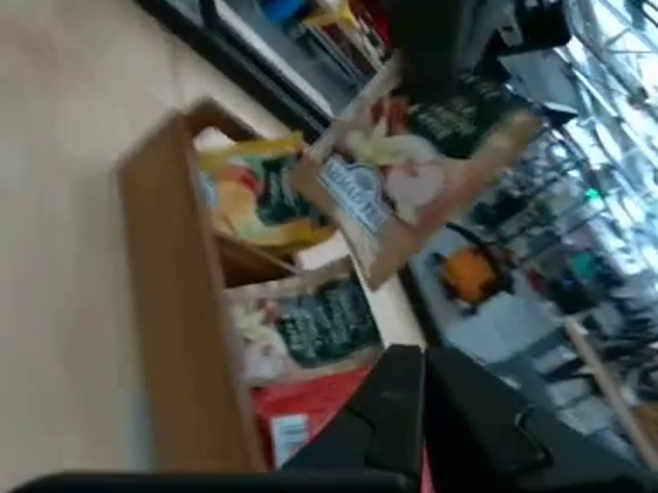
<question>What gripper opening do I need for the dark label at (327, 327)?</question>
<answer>Around 0.043 meters across.</answer>
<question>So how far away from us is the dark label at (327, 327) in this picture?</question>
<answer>0.268 meters or so.</answer>
